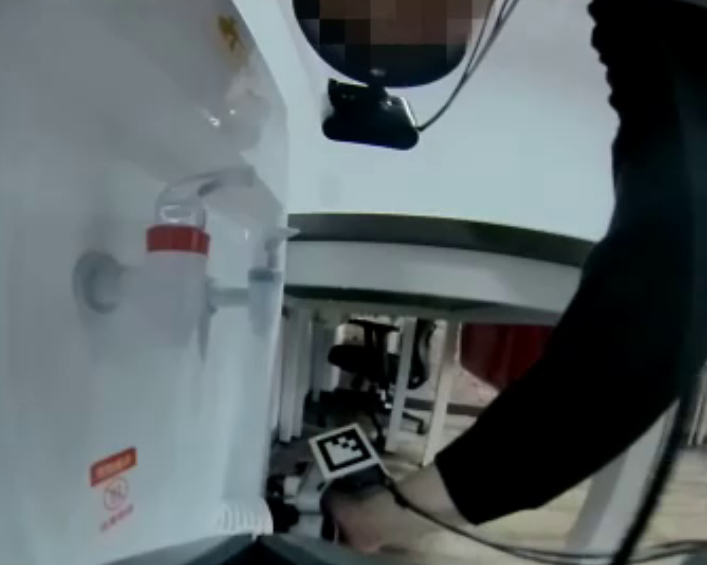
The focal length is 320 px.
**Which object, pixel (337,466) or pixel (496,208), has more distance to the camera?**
pixel (496,208)

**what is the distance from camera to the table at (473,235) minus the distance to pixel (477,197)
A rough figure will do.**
approximately -198 centimeters

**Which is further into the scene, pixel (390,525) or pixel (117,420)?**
pixel (390,525)

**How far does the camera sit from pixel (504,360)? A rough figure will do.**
approximately 90 centimeters

